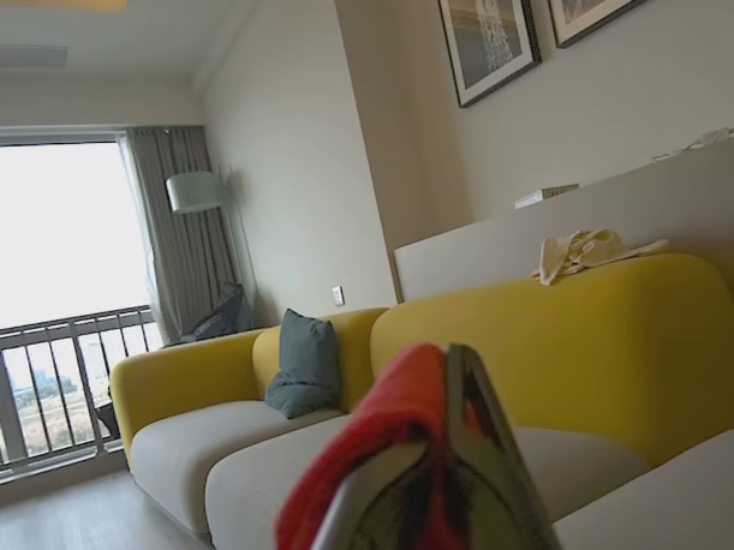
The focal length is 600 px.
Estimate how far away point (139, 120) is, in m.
3.483
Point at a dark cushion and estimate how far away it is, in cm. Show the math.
Position in the image: (305, 386)
Edges: (298, 415), (321, 320)
Apparent span = sqrt((321 - 298)^2 + (415 - 320)^2) = 98 px
Actual span: about 31.6 cm
Depth = focal length * actual span / apparent span = 600 * 31.6 / 98 = 193.5 cm
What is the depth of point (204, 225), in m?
3.655
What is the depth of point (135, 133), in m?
3.534
